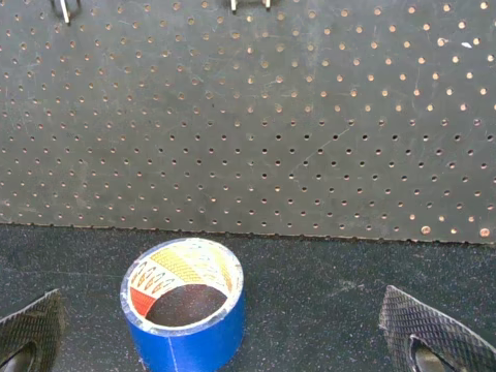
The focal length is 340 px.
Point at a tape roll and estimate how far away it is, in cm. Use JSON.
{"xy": [182, 283], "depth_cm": 29.1}
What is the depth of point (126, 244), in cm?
35.6
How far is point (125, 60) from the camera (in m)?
0.31
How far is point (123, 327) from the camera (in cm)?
26.8
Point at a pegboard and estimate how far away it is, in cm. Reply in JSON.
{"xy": [330, 118], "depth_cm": 29.9}
